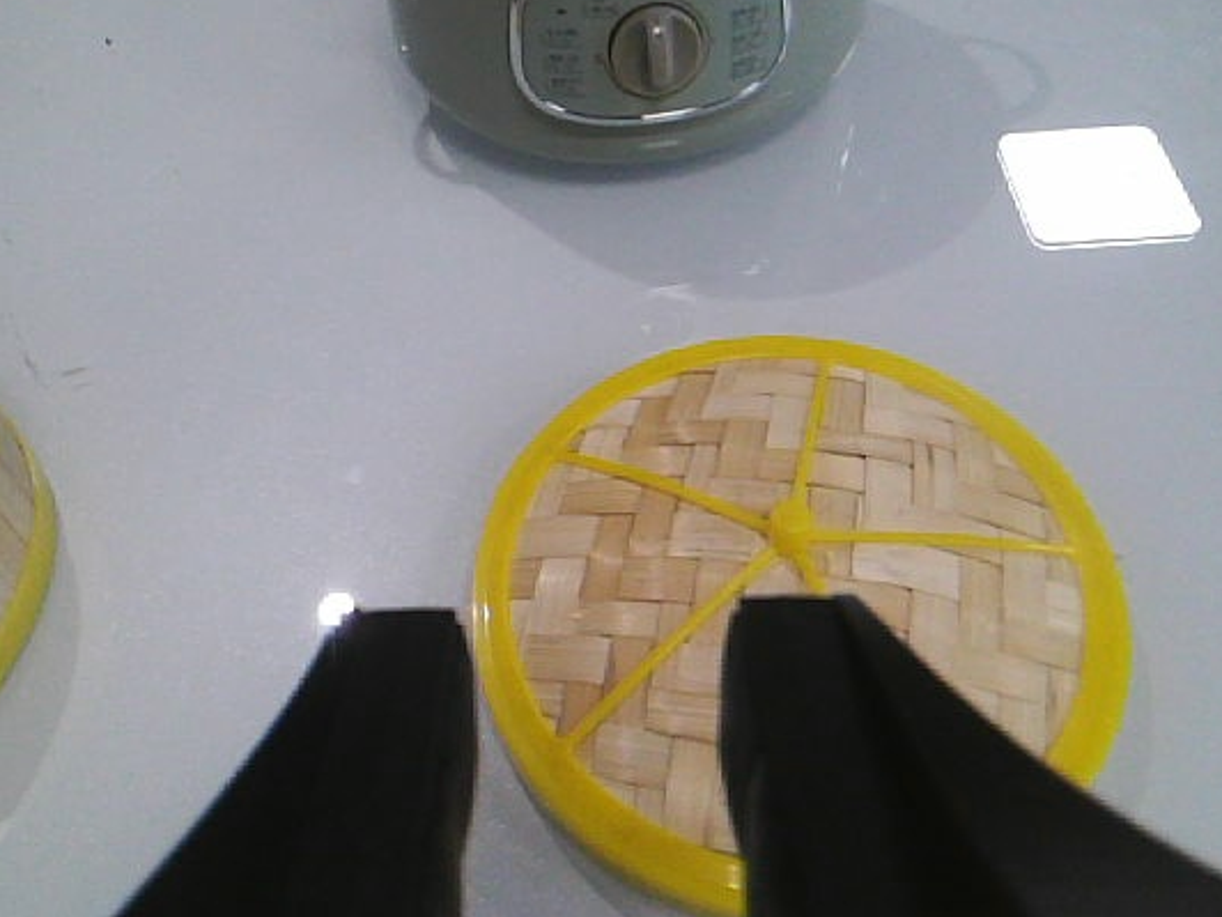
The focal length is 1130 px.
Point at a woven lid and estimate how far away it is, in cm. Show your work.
Location: (777, 463)
Edges: (497, 715), (1072, 489)
Size in pixels = √((1072 - 497)² + (715 - 489)²) = 618 px
True size ≈ 21.7 cm
Distance = focal length × true size / size in pixels = 1130 × 21.7 / 618 = 39.7 cm
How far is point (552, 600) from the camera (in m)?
0.39
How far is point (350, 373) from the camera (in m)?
0.49
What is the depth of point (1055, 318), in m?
0.49
